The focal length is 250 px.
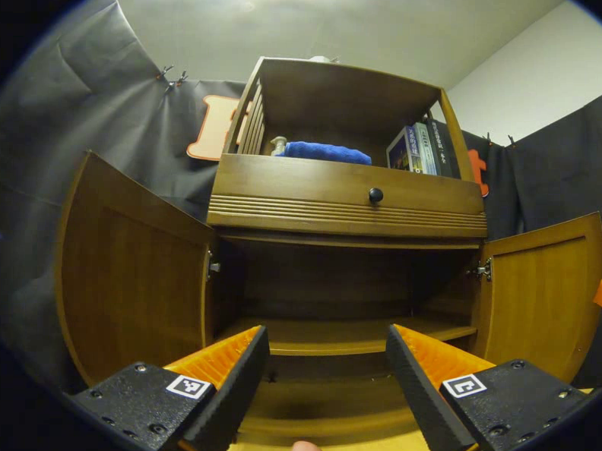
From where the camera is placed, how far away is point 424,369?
8.4 cm

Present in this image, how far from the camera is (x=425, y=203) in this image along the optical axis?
1.349 feet

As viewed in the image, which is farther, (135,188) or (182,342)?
(182,342)

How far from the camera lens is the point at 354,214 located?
15.54 inches

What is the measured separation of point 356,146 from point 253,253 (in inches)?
21.19

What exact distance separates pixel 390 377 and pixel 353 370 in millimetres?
140

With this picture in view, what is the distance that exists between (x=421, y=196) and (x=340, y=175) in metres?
0.16

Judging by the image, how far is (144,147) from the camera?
65.9cm

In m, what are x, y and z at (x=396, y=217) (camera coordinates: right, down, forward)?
(0.165, -0.015, 0.398)

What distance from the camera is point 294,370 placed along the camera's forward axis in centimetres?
67.5

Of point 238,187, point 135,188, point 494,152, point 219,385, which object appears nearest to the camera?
point 219,385

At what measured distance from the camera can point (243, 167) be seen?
15.89 inches

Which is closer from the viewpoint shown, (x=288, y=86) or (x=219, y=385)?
(x=219, y=385)

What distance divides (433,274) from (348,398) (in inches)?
19.64

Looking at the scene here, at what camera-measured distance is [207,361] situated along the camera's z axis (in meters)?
0.10

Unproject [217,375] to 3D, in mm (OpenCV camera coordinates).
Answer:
(-41, 78, 87)

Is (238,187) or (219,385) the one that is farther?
(238,187)

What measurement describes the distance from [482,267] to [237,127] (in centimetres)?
61.3

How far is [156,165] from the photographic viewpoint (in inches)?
28.20

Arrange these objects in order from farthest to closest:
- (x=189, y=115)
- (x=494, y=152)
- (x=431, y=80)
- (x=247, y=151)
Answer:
(x=431, y=80) > (x=494, y=152) > (x=189, y=115) > (x=247, y=151)

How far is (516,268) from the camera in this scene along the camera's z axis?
1.028ft

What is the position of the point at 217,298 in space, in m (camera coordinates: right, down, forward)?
(-0.159, 0.156, 0.421)

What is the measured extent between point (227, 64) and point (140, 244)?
6.928 feet
